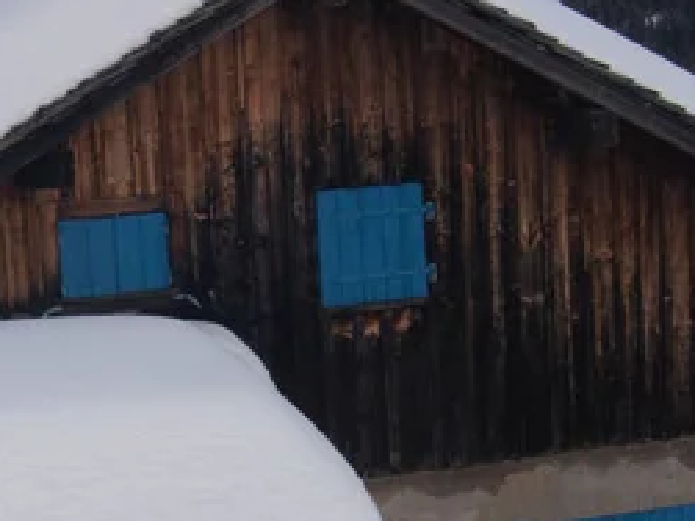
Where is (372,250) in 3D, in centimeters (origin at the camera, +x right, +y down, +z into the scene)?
(17, -6, 1208)

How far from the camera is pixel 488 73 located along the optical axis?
12.4 m

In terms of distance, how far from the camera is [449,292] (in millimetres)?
12318

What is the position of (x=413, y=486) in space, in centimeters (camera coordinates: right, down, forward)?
(46, 156, 1219)

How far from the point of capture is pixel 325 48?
1200 centimetres

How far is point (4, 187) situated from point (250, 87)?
1795 mm

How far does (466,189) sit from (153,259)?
2.27 meters

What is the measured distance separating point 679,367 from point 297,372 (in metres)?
2.87

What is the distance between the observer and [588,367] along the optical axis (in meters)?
12.7

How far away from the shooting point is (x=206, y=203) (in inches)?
462

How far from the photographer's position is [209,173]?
11.7m

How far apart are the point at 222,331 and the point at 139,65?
1813 millimetres

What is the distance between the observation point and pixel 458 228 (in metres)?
12.3

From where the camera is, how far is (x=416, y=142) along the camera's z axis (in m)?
12.2

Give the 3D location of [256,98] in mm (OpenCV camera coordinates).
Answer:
(-614, -1083, 11862)

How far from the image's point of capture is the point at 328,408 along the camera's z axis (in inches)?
472

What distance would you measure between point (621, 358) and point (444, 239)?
159 cm

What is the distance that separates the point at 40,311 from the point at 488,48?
11.7 feet
